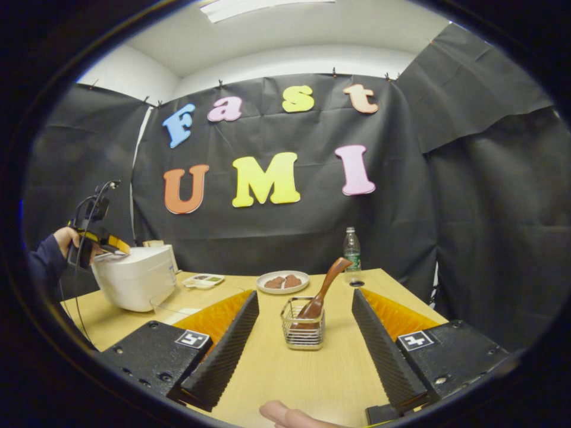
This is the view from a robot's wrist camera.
Query: Which object has the greater depth, pixel (239,101) or the wooden spoon near (322,291)?
Result: I'd go with pixel (239,101).
Query: If I'm looking through this camera, how far away is pixel (180,224), in inches? Round it.
Result: Its depth is about 38 in.
Query: Which is the more faraway one, pixel (418,274) or pixel (217,118)?
Result: pixel (217,118)
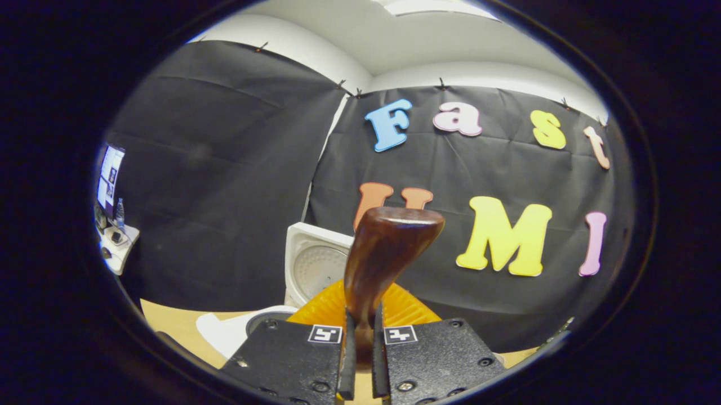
Query: Which object has the greater depth, pixel (235,120) or pixel (351,331)?
Result: I'd go with pixel (235,120).
Query: If I'm looking through this camera, how far away is the spoon near (388,247), in inches? Round it.
Result: Its depth is about 3 in.
Query: Which is the more faraway one, pixel (381,278) or pixel (408,301)?
Result: pixel (408,301)
